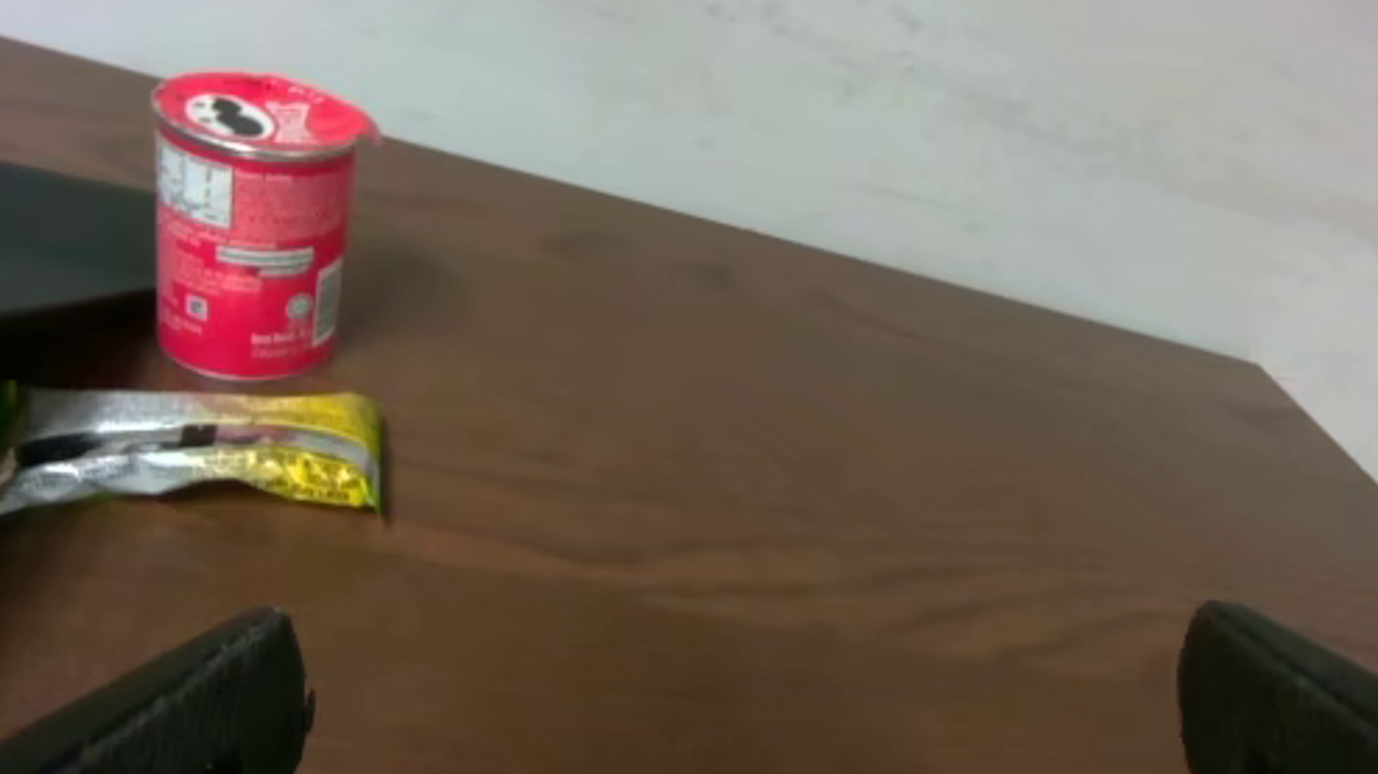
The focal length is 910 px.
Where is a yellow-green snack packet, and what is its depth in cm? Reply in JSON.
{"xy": [74, 445], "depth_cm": 28.1}
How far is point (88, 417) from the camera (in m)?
0.290
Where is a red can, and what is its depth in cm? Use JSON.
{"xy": [261, 138], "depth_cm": 32.0}
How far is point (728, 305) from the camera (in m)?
0.529
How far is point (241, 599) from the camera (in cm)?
27.5
